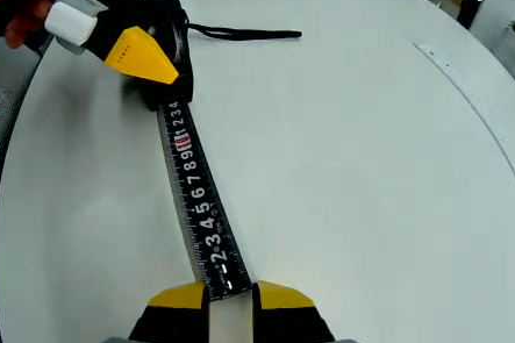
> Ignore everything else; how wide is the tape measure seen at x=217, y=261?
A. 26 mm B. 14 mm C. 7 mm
A
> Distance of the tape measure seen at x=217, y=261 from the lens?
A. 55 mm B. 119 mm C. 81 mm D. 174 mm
B
